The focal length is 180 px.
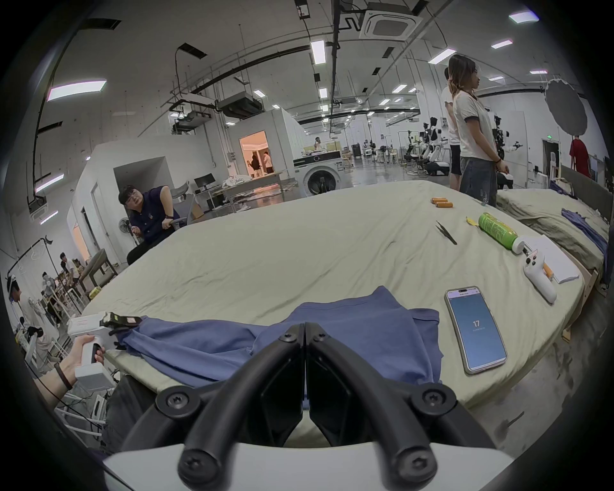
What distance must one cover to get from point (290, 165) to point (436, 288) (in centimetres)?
714.6

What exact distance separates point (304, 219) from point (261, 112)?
23.858 feet

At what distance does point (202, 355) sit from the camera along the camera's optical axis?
0.23 m

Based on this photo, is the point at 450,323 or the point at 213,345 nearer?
the point at 450,323

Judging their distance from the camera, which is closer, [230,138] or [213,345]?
[213,345]

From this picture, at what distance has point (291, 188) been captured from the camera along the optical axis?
219.86 inches

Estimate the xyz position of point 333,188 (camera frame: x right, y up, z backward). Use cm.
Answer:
(33.2, 73.8, -223.3)

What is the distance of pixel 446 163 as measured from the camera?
3468 mm

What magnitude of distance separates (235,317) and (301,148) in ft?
27.84

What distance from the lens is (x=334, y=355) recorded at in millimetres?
74

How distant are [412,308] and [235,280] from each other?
16.56 inches

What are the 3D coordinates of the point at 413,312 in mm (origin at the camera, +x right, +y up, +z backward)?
(161, -101, -235)

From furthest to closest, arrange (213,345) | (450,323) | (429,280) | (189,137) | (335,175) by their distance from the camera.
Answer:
1. (189,137)
2. (335,175)
3. (429,280)
4. (213,345)
5. (450,323)

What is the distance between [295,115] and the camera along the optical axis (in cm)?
719.6

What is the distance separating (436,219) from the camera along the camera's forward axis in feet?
1.63

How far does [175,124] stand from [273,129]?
3.73 m

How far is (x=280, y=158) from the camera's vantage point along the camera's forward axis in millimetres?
6518

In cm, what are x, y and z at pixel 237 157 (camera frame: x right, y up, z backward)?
(-284.7, 361.0, -654.4)

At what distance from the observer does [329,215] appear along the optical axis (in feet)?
2.42

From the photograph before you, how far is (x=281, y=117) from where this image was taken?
576.0 centimetres

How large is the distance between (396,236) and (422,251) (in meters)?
0.10

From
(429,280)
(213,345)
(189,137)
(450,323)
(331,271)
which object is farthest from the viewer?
(189,137)
